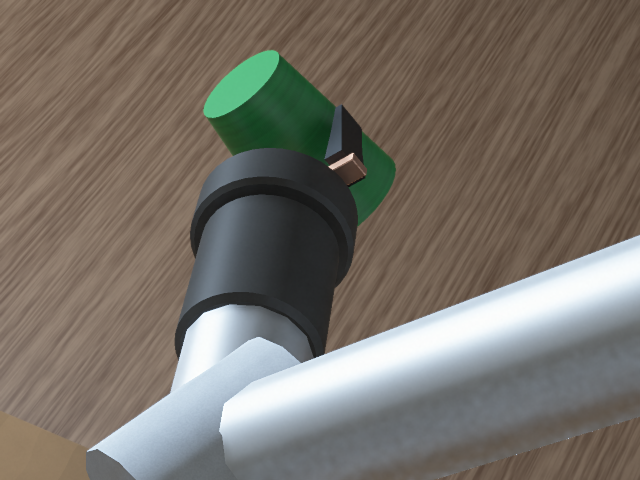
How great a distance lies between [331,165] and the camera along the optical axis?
73.8 centimetres

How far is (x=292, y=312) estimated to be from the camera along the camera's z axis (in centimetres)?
65.3

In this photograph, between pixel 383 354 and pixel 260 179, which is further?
pixel 260 179

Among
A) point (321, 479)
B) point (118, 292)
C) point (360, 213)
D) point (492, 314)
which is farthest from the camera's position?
point (118, 292)

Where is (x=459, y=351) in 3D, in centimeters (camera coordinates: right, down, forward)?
(4.8, 3.8, 52.2)

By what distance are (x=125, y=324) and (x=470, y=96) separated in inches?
30.82

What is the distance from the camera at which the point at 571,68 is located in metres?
2.79

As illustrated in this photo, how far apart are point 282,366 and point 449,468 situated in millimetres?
91

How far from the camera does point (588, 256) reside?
0.52 metres

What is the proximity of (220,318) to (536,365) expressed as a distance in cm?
18.3

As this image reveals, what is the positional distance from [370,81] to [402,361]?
2.27 meters

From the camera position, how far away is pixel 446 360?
1.722ft

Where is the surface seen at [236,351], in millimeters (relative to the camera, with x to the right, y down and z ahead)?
(-34, 46, 620)

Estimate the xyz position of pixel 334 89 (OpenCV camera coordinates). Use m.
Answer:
(0.026, -0.275, 2.770)

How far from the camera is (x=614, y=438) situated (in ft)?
7.30

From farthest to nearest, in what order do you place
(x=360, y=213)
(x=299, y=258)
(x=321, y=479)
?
(x=360, y=213) → (x=299, y=258) → (x=321, y=479)

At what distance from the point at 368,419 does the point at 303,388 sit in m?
0.03

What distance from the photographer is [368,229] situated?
2.53m

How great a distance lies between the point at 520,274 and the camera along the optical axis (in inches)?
96.44

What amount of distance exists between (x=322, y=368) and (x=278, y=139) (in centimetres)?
22.7

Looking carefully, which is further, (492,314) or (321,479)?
(321,479)

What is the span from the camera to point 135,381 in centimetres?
232.2
